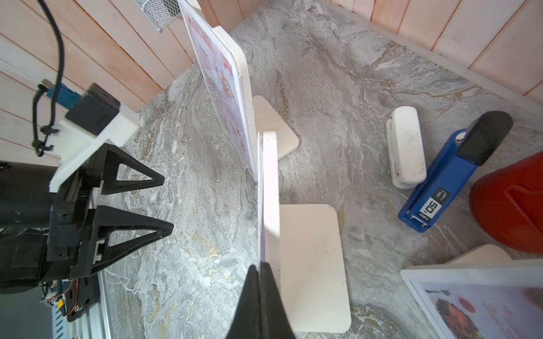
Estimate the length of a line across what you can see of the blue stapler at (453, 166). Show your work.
Physical size ≈ 4.7 cm
Edge pixels: (438, 153), (468, 179)
Size in the image = √((468 - 438)² + (179 - 153)²) = 40 px
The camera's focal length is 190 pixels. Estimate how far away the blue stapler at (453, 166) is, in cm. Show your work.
Depth = focal length × physical size / size in the image = 190 × 4.7 / 40 = 22.3 cm
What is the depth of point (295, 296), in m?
0.27
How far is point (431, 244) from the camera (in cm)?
24.2
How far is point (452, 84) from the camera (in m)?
0.30
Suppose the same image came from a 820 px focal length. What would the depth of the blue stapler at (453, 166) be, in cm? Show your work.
Depth = focal length × physical size / size in the image = 820 × 4.7 / 40 = 96.3 cm
